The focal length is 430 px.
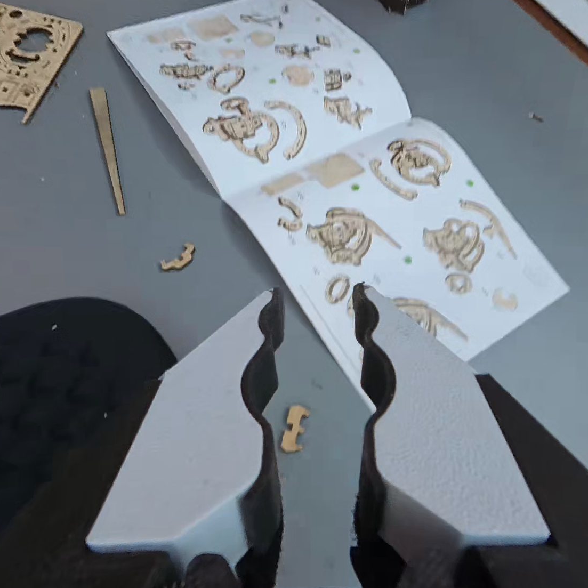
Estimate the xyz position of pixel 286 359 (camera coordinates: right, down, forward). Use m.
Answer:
(-0.002, 0.033, 0.209)

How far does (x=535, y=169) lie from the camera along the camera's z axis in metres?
0.279

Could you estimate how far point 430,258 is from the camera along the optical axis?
9.22 inches

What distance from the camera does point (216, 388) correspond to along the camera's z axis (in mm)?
92

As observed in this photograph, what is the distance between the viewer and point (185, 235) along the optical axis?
9.43 inches

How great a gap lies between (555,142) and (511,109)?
39 mm

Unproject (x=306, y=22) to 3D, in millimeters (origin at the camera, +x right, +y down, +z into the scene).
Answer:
(11, -186, 315)

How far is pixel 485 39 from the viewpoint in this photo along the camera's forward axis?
1.106 feet

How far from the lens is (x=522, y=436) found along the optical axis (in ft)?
0.246

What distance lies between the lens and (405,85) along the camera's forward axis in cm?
30.7

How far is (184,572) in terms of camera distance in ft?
0.207

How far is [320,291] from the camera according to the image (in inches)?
8.69

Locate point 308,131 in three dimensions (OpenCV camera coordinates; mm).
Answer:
(11, -95, 266)
